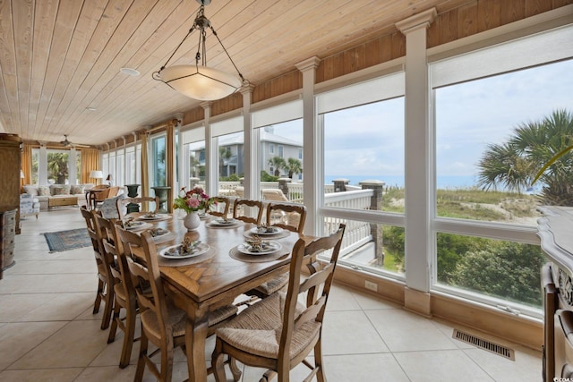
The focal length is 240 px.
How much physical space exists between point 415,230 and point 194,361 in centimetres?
206

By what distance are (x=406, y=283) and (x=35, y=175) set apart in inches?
524

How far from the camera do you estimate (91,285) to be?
2752mm

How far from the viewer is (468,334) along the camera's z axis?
1.92m

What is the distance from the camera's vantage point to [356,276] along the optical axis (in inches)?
106

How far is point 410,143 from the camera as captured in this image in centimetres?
226

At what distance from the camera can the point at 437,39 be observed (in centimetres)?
213

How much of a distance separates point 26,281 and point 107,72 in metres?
2.82

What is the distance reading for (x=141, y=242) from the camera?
110cm

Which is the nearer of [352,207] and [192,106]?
[352,207]

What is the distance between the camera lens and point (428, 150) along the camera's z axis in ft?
7.22

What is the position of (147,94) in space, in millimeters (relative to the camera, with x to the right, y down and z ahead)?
(-2419, -1680, 4133)

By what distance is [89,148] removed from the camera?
33.3ft

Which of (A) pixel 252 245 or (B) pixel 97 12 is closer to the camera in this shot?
(A) pixel 252 245

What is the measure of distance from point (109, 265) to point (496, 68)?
11.1ft

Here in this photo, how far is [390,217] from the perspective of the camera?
251 cm

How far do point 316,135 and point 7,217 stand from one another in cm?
422

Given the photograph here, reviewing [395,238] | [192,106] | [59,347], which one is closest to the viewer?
[59,347]

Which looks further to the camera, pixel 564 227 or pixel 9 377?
pixel 9 377

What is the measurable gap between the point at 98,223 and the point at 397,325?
8.25ft

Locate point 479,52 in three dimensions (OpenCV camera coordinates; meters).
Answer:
(1.60, -1.15, 1.97)

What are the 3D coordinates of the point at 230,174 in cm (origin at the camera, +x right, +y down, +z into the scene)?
(-108, -31, 459)

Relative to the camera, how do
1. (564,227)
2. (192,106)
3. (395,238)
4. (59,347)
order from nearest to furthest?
1. (564,227)
2. (59,347)
3. (395,238)
4. (192,106)
